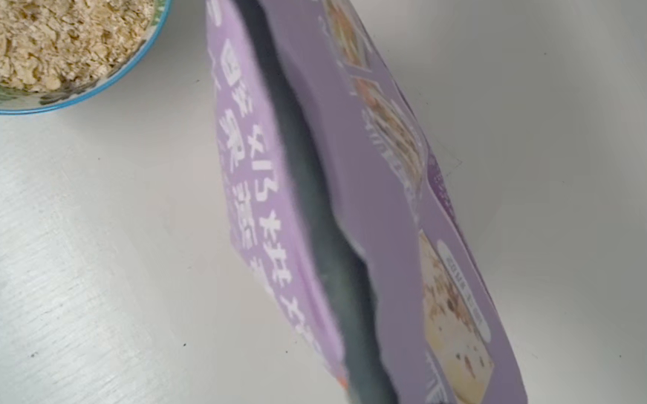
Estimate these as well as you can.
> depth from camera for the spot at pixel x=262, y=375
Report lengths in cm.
~28.7 cm
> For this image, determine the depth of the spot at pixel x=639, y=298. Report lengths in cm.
~29.0 cm
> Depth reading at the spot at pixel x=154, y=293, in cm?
~28.8 cm
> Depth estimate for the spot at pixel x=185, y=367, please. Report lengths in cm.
~28.7 cm
